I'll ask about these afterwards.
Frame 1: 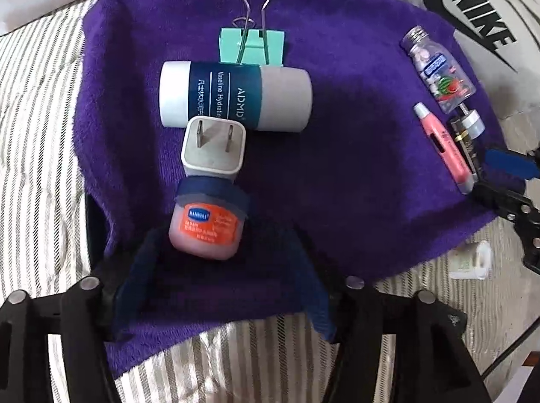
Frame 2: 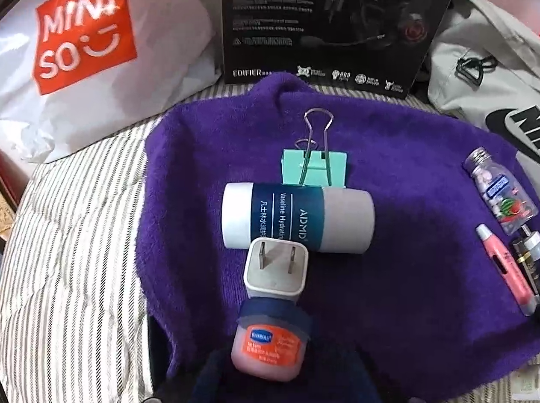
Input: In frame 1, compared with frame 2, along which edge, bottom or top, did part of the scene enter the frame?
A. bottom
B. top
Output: A
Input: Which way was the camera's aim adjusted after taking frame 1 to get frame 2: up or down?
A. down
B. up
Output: B
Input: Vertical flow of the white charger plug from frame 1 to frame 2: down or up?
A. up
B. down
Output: B
